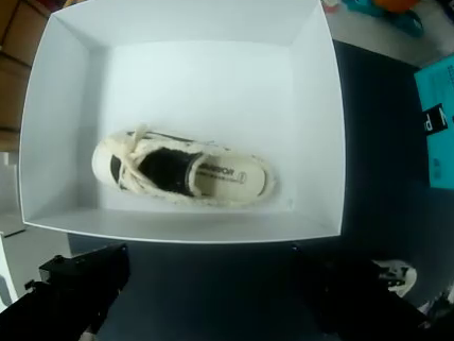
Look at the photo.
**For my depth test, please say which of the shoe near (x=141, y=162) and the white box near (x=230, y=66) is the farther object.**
It would be the white box.

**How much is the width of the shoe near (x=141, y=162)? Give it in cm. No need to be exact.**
8 centimetres wide.

